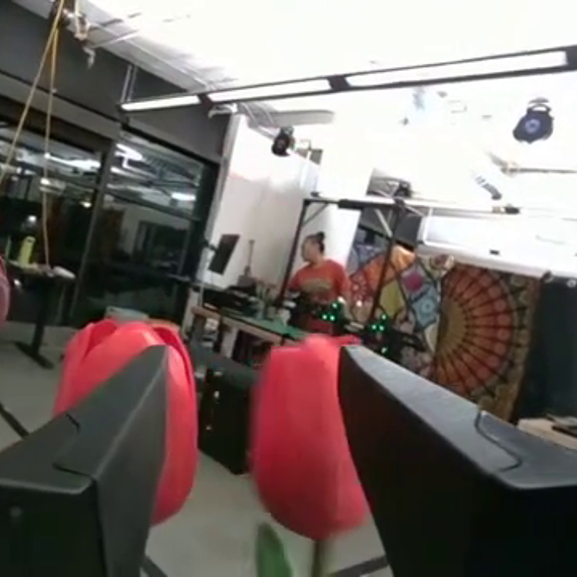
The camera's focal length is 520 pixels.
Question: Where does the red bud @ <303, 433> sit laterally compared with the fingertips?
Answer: 9 mm to the right.

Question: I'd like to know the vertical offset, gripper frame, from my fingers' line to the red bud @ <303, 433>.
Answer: 17 mm down.

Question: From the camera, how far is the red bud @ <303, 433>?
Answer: 117 mm.

